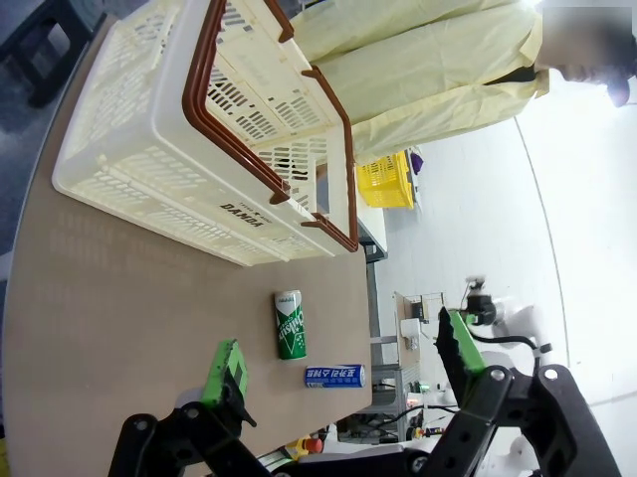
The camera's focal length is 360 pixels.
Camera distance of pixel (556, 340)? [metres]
Its depth is about 3.499 m.
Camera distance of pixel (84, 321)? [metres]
Its depth is about 0.317 m.
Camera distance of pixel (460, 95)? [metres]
Its depth is about 0.721 m.
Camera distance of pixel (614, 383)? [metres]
Its depth is about 2.972 m.
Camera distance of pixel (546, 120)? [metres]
Its depth is about 4.024 m.
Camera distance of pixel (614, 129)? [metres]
Its depth is about 3.498 m.
